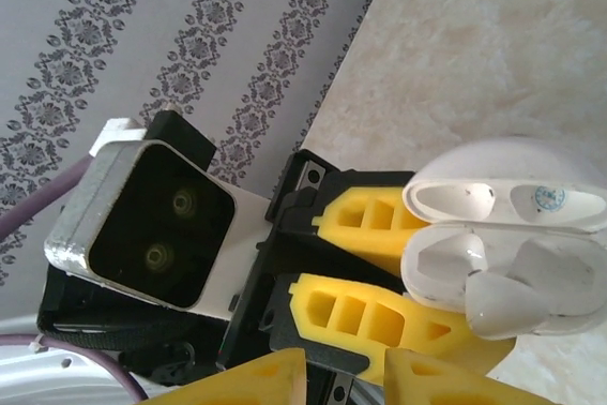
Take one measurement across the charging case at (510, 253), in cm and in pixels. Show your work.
Physical size ≈ 4.4 cm
Opposite edges: (508, 337), (514, 137)
Apparent size = √((514 - 508)² + (337 - 137)²) = 200 px
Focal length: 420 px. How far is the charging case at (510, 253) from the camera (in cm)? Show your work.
Depth = focal length × physical size / apparent size = 420 × 4.4 / 200 = 9.2 cm
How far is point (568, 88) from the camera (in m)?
0.433
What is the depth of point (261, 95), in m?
0.729
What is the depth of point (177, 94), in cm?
64.5
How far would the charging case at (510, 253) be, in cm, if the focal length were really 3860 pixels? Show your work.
Depth = focal length × physical size / apparent size = 3860 × 4.4 / 200 = 84.9 cm
